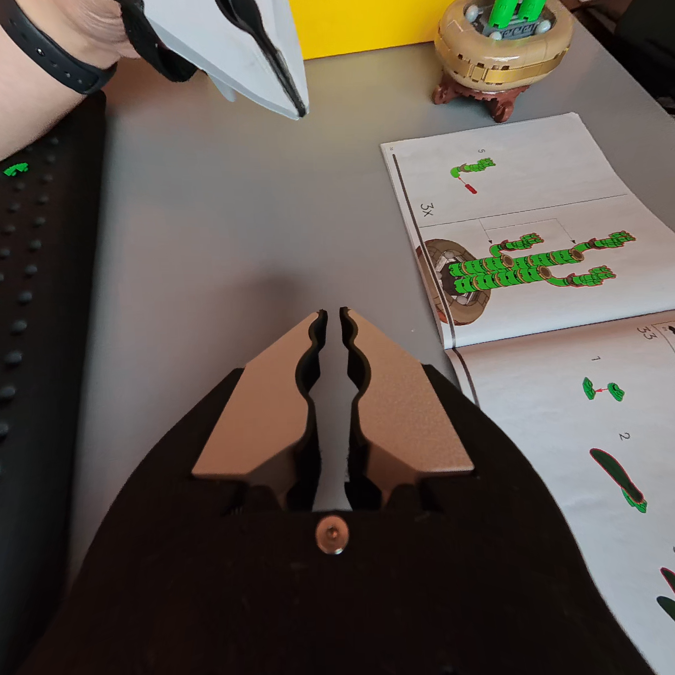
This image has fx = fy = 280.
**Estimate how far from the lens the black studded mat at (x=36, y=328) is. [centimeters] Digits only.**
18.1

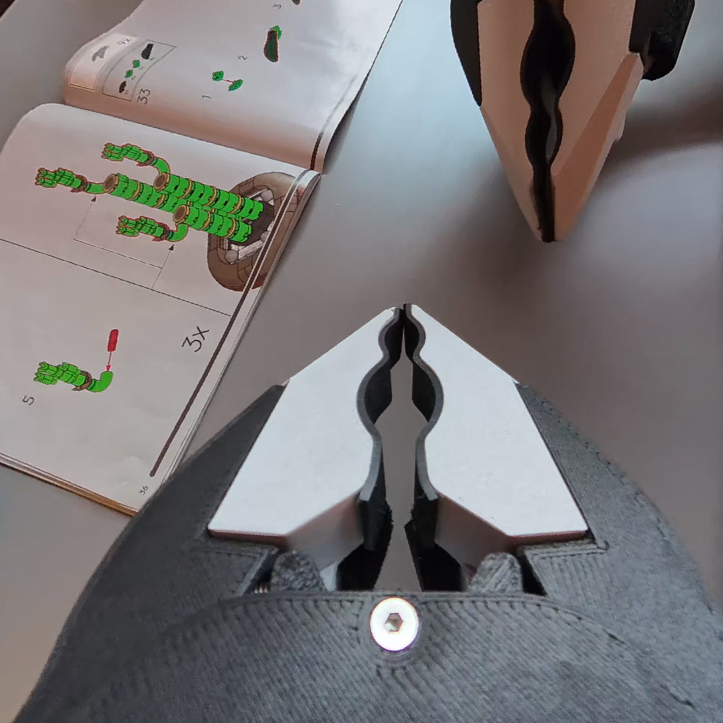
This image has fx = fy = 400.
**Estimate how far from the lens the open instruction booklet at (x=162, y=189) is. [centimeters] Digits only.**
23.4

